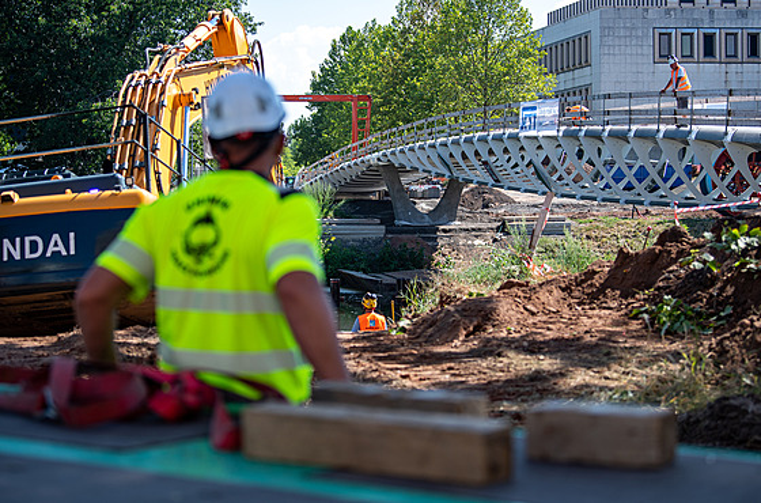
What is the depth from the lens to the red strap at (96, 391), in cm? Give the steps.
Edges: (46, 386), (141, 406)
Real span across the view ≈ 26.3 cm
Apparent span = √((141 − 46)² + (406 − 386)²) = 97 px
Focal length ≈ 970 px
Depth = focal length × real span / apparent span = 970 × 26.3 / 97 = 263.0 cm
